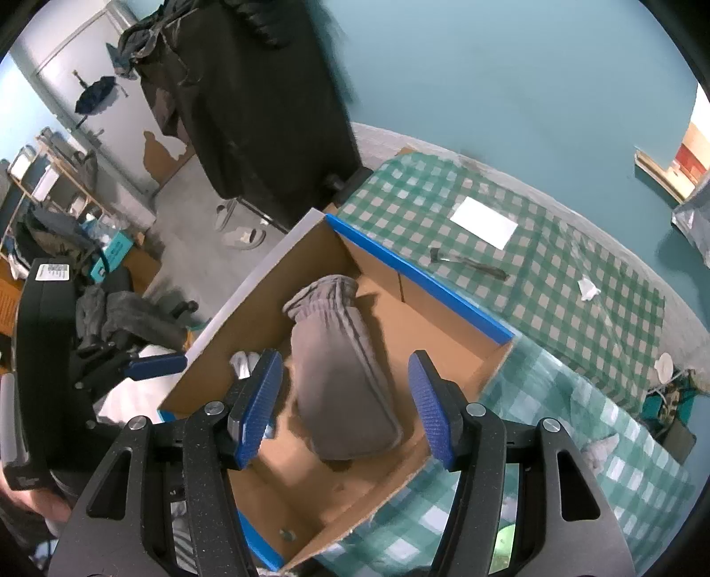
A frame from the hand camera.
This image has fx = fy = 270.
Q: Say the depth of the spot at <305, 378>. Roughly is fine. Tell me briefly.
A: It's 27 cm away.
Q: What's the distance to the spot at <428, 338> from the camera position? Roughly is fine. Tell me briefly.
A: It's about 31 cm away.
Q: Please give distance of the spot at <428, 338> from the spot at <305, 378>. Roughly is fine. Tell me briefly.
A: Just about 15 cm.
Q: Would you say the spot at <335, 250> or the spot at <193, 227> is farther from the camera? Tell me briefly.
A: The spot at <193, 227>, by depth.
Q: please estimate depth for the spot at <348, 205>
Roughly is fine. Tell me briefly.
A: Somewhere near 86 cm.
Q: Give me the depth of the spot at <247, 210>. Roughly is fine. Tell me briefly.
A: Roughly 155 cm.
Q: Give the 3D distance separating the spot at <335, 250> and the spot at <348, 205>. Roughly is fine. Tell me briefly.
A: It's about 57 cm.
